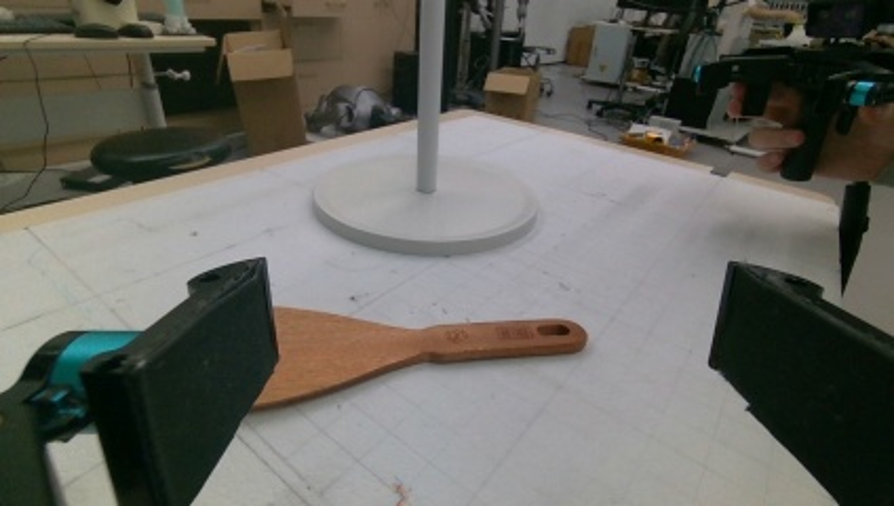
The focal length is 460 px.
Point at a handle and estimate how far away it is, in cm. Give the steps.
Pixel: (500, 340)
Edge pixels: (425, 345), (585, 334)
Span in pixels = sqrt((585 - 425)^2 + (345 - 334)^2) = 160 px
Physical span ≈ 9.3 cm
Distance = focal length * physical span / span in pixels = 460 * 9.3 / 160 = 26.7 cm
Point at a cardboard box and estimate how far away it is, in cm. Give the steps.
Pixel: (513, 83)
Edge pixels: (486, 94), (538, 94)
Span in pixels = 538 - 486 = 52 px
Physical span ≈ 35.8 cm
Distance = focal length * physical span / span in pixels = 460 * 35.8 / 52 = 316.7 cm
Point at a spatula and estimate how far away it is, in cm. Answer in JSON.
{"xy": [340, 351], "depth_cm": 24.3}
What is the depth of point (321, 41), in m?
2.851
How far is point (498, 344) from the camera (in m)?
0.254
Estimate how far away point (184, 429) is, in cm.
5.9
